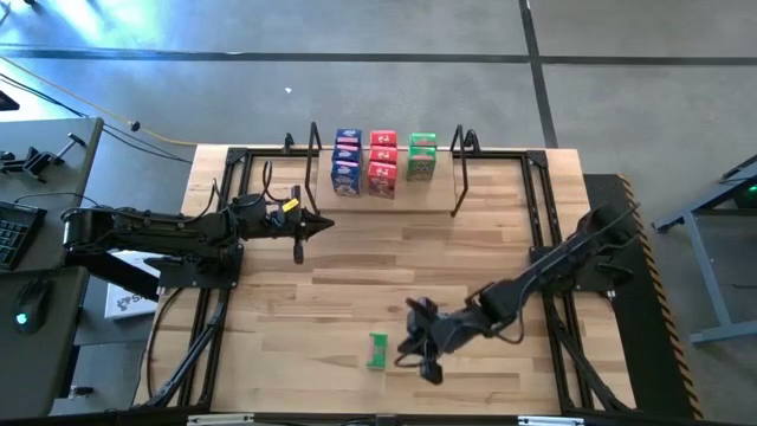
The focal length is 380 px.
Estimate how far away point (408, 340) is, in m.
0.804
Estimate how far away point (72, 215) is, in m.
0.715
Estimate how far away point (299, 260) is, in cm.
84.0
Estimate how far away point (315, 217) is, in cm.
89.1
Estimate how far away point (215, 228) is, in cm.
81.8
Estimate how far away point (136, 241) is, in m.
0.785
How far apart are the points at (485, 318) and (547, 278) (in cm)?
13.0
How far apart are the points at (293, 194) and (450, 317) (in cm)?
45.5
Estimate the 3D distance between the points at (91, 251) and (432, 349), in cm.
68.9
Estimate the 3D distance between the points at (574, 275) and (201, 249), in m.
0.889
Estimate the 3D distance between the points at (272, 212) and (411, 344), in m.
0.422
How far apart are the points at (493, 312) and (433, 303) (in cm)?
17.3
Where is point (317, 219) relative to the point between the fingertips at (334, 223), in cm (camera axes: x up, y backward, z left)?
0.9, 1.7, 3.7
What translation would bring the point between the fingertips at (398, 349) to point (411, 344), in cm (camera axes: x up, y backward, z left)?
2.3, 3.5, -2.5
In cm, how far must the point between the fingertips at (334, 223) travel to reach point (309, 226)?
6.5
